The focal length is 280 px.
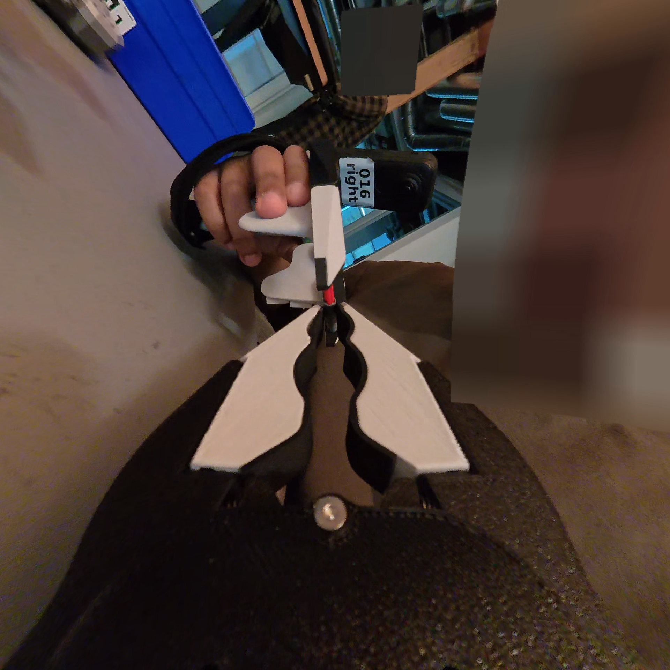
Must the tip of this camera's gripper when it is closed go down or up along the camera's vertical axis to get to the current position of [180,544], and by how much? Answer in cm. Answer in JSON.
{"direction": "down", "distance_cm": 5.0}

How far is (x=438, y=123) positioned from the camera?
11.010 ft

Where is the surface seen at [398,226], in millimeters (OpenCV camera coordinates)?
(1087, -1850, 4799)

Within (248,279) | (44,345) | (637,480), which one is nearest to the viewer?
(44,345)

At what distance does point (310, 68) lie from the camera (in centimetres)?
133.7

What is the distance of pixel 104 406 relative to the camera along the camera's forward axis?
113 millimetres

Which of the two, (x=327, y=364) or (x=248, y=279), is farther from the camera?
(x=248, y=279)

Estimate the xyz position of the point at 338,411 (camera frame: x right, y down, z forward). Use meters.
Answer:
(0.003, 0.065, 0.239)

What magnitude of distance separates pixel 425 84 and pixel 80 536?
10.896ft

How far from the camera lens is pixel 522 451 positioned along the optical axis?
8.11 inches

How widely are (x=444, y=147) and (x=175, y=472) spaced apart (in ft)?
13.685

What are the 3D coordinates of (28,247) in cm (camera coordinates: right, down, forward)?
(-12.7, -3.6, 11.6)

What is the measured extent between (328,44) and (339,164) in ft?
4.995

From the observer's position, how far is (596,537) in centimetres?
16.9

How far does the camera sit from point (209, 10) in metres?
1.153

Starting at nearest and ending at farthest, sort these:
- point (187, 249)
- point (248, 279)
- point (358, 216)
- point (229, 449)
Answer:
point (229, 449) → point (187, 249) → point (248, 279) → point (358, 216)

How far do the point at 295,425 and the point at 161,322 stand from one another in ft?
0.457

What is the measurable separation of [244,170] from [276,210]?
6.3 centimetres

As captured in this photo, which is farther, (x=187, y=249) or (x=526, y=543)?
(x=187, y=249)

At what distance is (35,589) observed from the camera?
7.3 centimetres

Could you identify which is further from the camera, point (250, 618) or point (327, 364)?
point (327, 364)

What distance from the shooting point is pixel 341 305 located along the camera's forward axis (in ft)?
0.431

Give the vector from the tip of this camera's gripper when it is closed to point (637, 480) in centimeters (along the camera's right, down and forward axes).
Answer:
(19.6, 10.8, 2.9)

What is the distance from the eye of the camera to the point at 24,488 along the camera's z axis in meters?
0.080

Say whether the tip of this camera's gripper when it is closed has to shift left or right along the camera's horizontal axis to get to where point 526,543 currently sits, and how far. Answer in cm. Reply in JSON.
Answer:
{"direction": "right", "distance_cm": 3.5}

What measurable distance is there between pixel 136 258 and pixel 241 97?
26.6 centimetres

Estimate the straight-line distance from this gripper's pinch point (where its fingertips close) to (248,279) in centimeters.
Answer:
25.2
